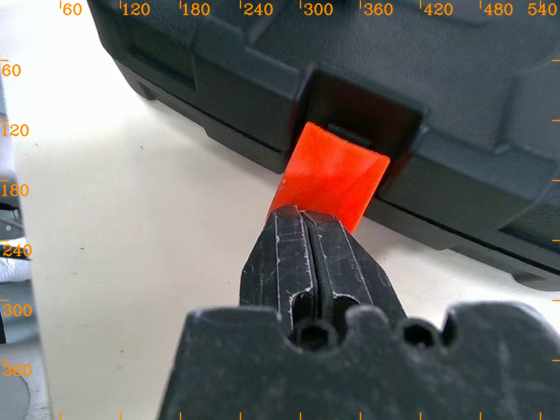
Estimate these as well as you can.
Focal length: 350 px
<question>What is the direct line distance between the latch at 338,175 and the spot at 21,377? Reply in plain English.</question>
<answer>Estimated: 0.270 meters.</answer>
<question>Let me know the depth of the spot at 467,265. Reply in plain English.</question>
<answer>0.136 meters or so.</answer>
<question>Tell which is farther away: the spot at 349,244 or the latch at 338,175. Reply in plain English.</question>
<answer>The latch at 338,175 is the farther one.</answer>
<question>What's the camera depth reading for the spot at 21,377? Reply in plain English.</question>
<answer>Roughly 0.237 meters.</answer>
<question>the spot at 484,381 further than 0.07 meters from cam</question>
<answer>Nope.</answer>
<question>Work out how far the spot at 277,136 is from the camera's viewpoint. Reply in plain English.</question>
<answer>Looks like 0.117 meters.</answer>
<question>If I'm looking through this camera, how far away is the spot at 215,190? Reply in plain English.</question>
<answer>0.152 meters.</answer>
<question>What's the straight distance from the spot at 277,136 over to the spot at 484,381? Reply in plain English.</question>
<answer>That's roughly 0.091 meters.</answer>
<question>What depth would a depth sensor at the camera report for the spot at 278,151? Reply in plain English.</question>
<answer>Estimated at 0.127 meters.</answer>
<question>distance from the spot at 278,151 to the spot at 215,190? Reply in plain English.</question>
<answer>Around 0.040 meters.</answer>
